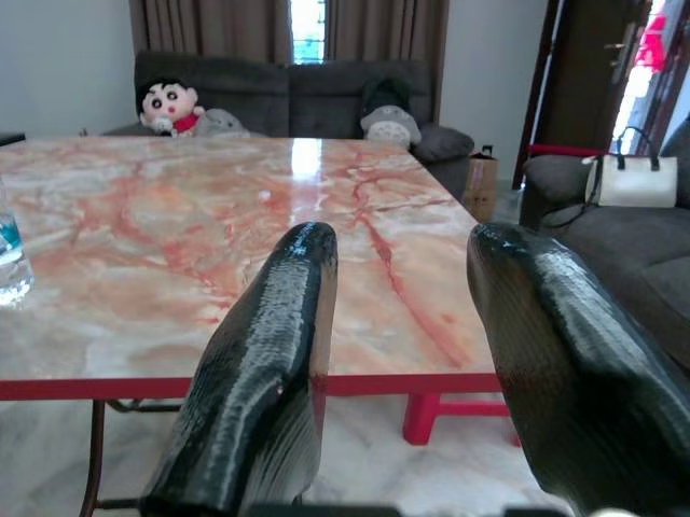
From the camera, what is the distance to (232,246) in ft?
1.49

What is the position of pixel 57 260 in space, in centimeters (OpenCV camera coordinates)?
(-27.4, 0.8, 41.3)

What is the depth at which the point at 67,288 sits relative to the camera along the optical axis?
0.37 meters

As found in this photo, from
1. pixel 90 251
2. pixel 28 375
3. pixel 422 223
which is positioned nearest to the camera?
pixel 28 375

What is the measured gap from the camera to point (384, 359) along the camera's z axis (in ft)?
0.98

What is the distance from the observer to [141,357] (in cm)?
29.3

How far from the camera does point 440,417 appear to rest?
110.2cm

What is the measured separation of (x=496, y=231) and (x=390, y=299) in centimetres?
28.5

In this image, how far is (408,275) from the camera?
411 millimetres

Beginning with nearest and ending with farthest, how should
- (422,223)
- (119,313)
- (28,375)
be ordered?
(28,375), (119,313), (422,223)

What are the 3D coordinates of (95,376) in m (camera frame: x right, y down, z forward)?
(-0.158, 0.079, 0.275)

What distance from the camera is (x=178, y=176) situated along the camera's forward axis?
703 mm

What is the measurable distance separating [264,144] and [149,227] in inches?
19.24

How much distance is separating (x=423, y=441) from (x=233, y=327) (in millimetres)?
1073

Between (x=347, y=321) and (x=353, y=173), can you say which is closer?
(x=347, y=321)

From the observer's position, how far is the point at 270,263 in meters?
0.07

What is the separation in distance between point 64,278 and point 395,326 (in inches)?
11.54

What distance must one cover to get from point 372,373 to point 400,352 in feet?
0.10

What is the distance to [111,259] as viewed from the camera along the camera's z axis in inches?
16.46

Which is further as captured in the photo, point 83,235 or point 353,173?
point 353,173

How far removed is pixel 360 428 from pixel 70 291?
0.85m

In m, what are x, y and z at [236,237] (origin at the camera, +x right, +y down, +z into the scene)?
(-0.118, -0.015, 0.475)
